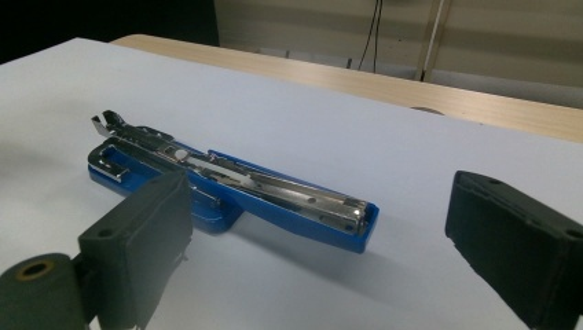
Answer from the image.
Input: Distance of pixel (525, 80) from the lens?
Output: 45.1in
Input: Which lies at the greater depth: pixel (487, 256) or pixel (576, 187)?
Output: Pixel (576, 187)
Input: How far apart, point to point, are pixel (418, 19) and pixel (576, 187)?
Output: 47.1in
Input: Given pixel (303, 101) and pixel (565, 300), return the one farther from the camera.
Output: Pixel (303, 101)
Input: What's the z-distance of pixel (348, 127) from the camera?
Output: 10.3in
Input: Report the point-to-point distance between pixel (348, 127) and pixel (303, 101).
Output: 2.4in
